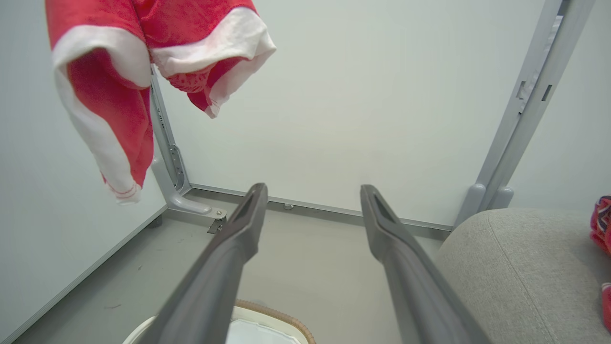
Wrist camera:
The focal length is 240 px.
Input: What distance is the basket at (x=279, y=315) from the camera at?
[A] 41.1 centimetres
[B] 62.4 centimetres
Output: A
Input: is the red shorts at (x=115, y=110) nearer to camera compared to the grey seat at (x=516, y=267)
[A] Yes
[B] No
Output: A
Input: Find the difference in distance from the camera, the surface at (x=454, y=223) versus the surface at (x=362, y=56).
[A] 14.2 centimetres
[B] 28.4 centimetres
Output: A
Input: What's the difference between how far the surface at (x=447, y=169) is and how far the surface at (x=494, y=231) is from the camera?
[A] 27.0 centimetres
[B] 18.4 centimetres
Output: A
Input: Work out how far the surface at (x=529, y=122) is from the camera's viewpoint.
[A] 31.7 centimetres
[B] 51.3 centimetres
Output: B
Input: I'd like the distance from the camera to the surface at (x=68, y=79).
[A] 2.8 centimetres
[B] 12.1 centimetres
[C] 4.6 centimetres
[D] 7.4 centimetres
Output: B
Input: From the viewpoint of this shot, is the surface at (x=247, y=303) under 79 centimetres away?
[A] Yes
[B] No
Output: A
